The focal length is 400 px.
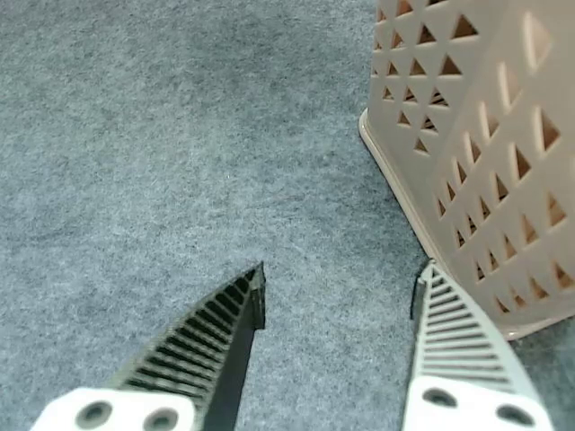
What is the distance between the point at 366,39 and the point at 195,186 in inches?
5.77

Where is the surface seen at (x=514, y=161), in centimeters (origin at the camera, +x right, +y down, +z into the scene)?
(6.3, -1.5, 11.2)

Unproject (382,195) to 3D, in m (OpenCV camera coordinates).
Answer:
(0.051, -0.011, 0.219)

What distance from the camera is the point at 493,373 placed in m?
0.078

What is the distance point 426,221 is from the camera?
19.5cm

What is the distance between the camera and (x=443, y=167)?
0.157m

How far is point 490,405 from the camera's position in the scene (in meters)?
0.070

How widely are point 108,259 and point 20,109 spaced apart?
13.5cm

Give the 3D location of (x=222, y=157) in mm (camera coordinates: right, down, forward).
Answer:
(-38, -34, 239)

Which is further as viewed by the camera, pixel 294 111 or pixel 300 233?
pixel 294 111

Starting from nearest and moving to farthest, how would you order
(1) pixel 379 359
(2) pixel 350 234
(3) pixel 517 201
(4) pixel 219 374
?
(4) pixel 219 374, (3) pixel 517 201, (1) pixel 379 359, (2) pixel 350 234

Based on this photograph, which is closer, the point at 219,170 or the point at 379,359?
the point at 379,359

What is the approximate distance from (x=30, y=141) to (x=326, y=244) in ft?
0.658

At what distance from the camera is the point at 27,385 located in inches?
7.79

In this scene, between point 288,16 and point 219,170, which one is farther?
point 288,16

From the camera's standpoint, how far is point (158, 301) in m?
0.208

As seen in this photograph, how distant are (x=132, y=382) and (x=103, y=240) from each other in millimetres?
159

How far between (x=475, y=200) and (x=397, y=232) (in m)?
0.071

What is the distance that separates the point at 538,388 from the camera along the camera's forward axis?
0.172 metres

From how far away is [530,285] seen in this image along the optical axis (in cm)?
12.7

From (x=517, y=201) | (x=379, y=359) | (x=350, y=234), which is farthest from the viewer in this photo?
(x=350, y=234)

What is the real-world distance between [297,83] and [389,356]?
16.8 centimetres

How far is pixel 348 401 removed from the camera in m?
0.180
